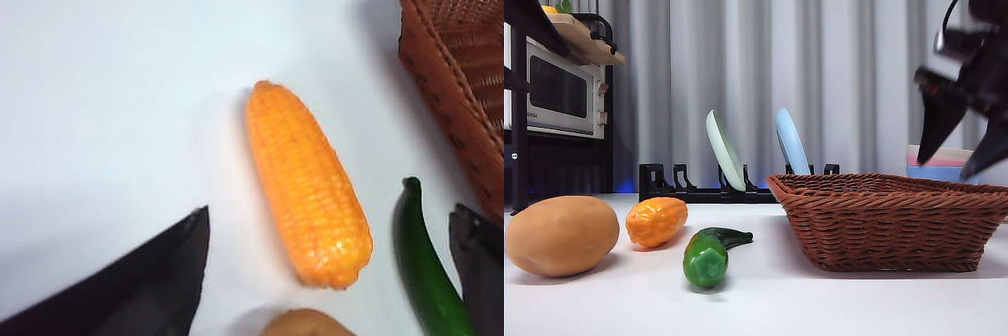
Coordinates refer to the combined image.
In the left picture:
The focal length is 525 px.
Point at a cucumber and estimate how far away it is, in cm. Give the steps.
Pixel: (438, 292)
Opposite edges: (410, 301), (453, 285)
Size in the image = sqrt((453 - 410)^2 + (301 - 285)^2) = 46 px
Real size ≈ 2.9 cm
Depth = focal length * real size / size in the image = 525 * 2.9 / 46 = 33.1 cm
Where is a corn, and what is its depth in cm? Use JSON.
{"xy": [305, 182], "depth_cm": 27.9}
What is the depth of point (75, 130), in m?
0.30
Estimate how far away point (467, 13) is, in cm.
47.3
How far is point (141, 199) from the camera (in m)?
0.30
